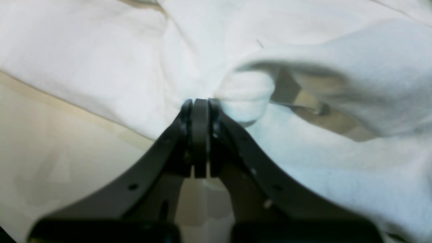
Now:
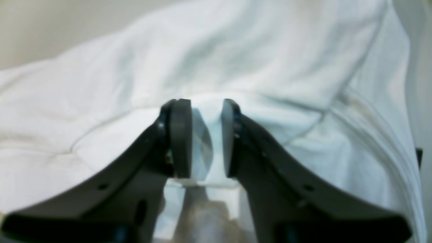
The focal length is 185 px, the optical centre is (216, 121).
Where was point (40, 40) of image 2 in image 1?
out of view
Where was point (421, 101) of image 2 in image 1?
out of view
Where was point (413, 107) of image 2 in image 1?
out of view
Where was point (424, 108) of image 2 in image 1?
out of view
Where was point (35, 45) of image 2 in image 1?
out of view
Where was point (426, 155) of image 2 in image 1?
out of view
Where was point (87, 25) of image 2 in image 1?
out of view
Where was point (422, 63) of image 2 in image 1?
out of view
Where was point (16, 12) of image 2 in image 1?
out of view
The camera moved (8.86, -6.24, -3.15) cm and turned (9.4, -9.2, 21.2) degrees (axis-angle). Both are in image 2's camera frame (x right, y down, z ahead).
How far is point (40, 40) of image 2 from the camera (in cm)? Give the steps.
In image 1: out of view, so can't triangulate
Depth ~ 23.2 cm
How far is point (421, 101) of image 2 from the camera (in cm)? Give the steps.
In image 1: out of view, so can't triangulate
Depth ~ 13.0 cm
